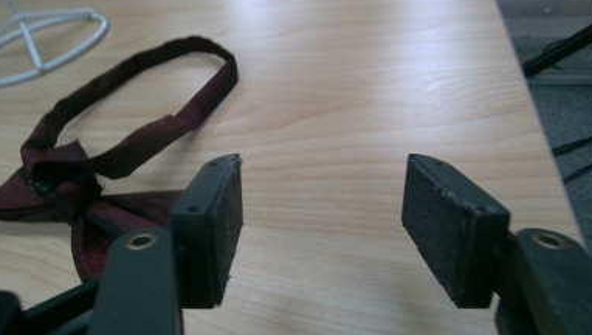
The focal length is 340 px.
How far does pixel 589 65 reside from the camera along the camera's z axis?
124.9 cm

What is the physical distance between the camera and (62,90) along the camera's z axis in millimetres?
264

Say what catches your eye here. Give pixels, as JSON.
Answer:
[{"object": "bow tie", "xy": [62, 186]}]

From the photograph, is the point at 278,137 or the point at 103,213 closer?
the point at 103,213

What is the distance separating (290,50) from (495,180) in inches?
6.52

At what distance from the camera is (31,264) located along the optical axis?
0.15 metres

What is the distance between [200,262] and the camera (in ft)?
0.23

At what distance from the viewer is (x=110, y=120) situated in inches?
8.77

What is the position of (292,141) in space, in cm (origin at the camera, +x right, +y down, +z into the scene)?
(-0.2, -1.4, 18.1)

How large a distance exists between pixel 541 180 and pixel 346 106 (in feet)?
0.33

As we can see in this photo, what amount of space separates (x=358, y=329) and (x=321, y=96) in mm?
132

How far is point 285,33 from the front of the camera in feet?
0.88

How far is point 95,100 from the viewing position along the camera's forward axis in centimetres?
24.2

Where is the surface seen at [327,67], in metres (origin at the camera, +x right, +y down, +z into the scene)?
(0.021, -0.067, 0.224)

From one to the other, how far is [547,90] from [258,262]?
1456 millimetres

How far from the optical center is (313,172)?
0.16 metres

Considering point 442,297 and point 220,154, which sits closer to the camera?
point 442,297

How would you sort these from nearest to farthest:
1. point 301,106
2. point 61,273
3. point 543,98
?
point 61,273, point 301,106, point 543,98
